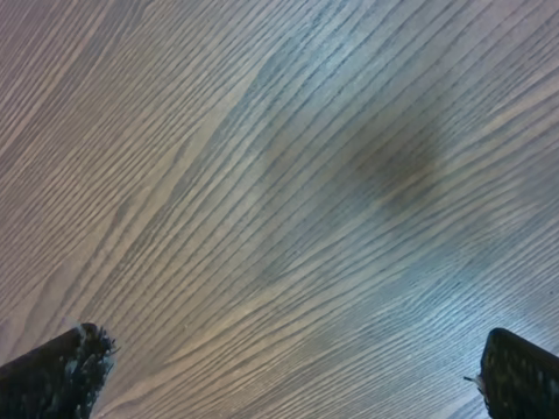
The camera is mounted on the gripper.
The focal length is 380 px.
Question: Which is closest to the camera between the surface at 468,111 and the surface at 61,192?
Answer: The surface at 468,111 is nearer.

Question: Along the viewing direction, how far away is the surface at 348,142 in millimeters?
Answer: The surface at 348,142 sits about 254 mm away.

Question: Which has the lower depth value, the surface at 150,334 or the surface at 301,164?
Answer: The surface at 301,164 is closer.

